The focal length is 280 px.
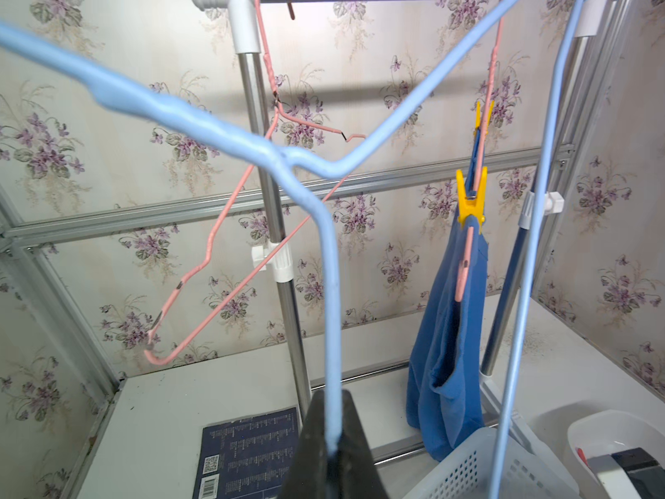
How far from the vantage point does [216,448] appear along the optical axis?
20.78 inches

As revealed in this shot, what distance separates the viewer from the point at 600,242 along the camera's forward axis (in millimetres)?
687

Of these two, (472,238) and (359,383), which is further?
(359,383)

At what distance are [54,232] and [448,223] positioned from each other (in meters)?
0.85

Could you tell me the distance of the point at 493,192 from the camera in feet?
2.41

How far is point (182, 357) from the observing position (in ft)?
2.36

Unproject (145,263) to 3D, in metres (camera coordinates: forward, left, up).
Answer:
(0.600, 0.399, -0.027)

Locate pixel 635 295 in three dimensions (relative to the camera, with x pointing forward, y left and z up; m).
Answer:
(0.637, -0.694, -0.097)

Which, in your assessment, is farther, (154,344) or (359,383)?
(154,344)

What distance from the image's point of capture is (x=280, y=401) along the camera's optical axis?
0.61m

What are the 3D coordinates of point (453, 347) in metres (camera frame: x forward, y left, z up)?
(0.332, -0.143, -0.109)

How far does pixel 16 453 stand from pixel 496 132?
110.7 cm

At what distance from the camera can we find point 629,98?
0.59 m

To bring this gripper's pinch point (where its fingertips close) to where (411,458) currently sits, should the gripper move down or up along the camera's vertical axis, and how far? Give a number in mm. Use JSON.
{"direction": "down", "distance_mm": 297}

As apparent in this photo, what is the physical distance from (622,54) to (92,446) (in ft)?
4.44

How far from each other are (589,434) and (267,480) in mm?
559

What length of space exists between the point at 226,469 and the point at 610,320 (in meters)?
0.92

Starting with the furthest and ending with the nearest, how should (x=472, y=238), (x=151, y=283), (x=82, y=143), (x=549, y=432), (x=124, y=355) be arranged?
(x=124, y=355) > (x=151, y=283) > (x=549, y=432) > (x=82, y=143) > (x=472, y=238)

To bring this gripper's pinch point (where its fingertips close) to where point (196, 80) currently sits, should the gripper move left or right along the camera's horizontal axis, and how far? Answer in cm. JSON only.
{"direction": "left", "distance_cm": 23.8}

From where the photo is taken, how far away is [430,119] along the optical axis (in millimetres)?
616

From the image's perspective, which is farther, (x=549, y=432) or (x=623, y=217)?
(x=623, y=217)

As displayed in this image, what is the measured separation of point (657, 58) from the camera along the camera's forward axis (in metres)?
0.54

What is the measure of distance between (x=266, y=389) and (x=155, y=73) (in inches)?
24.08

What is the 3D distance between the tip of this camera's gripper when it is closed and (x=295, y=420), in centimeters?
54.0

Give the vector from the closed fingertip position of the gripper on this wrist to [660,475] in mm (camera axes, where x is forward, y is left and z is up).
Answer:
(128, -262, -120)

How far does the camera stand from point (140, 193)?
537 mm

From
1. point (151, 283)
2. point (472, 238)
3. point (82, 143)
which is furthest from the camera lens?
point (151, 283)
